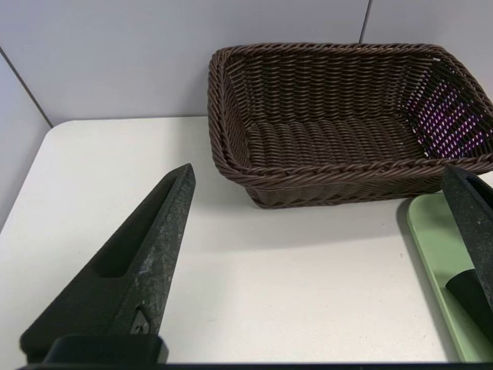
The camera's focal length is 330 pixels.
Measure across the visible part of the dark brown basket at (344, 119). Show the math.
Real span ≈ 18.9 cm
Edge pixels: (357, 44), (366, 200)
Span in pixels = √((366 − 357)² + (200 − 44)²) = 156 px
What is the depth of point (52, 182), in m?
0.378
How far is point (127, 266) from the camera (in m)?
0.076
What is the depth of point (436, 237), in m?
0.361
